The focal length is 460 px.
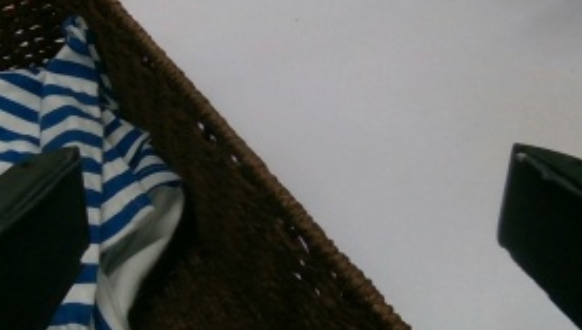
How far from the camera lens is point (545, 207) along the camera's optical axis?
0.280ft

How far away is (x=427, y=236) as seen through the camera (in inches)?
11.48

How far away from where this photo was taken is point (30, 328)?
69mm

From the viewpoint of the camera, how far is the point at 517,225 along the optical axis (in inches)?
3.63

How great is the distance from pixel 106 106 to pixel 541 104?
325 mm

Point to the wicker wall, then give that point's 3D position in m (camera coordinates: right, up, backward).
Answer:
(240,200), at (-0.020, -0.014, -0.180)

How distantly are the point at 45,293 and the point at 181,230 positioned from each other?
19.3cm

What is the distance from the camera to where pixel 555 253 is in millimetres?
85

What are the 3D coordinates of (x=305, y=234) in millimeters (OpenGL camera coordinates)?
(4, -22, -149)

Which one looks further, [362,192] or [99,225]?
[362,192]

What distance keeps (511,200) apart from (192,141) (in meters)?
0.135

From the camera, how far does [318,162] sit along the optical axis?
31.4cm

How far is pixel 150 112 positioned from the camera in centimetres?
22.8

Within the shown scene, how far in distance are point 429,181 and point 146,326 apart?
19.9 cm

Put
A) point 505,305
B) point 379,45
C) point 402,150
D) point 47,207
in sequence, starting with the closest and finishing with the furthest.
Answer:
point 47,207 < point 505,305 < point 402,150 < point 379,45

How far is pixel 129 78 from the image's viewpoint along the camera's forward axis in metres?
0.232

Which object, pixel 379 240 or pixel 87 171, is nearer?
pixel 87 171

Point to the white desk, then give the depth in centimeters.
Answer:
(429, 43), 40.3 centimeters

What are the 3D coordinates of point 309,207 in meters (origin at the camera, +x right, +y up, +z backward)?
(0.011, -0.026, -0.294)
